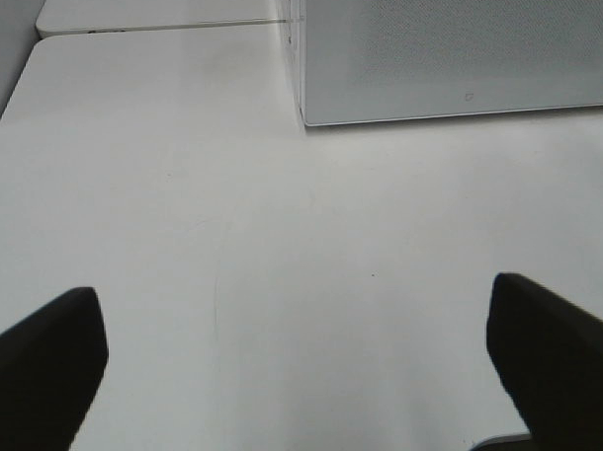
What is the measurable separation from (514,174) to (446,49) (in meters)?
0.141

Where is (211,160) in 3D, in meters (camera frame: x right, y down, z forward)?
(-0.095, -0.068, 0.509)

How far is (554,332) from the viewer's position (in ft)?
0.316

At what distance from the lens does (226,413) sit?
1.141ft

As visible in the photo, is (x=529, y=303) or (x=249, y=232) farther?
(x=249, y=232)

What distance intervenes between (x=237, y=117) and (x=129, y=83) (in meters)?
0.153

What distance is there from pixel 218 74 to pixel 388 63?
0.234 meters

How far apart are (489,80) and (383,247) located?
21.7 centimetres

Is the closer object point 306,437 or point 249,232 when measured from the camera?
point 306,437

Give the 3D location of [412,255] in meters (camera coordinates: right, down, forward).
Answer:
(0.098, 0.026, 0.431)

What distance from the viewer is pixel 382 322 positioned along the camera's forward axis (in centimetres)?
39.1

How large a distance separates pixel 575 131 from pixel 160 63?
1.630 feet

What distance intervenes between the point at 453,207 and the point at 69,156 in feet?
1.299

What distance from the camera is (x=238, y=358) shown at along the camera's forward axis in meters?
0.373

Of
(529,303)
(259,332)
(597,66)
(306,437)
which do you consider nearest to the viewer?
(529,303)

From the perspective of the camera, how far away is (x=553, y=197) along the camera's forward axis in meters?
0.471

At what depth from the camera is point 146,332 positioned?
1.271 feet

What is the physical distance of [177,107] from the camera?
56.6 cm

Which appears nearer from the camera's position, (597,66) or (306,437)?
(306,437)

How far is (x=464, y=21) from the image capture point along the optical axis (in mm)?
447

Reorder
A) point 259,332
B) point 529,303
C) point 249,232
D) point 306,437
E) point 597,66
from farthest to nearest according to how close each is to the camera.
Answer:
point 597,66 → point 249,232 → point 259,332 → point 306,437 → point 529,303

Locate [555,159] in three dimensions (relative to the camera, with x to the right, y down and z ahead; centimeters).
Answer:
(25.9, -6.8, 50.4)

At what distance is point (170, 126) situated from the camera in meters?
0.544
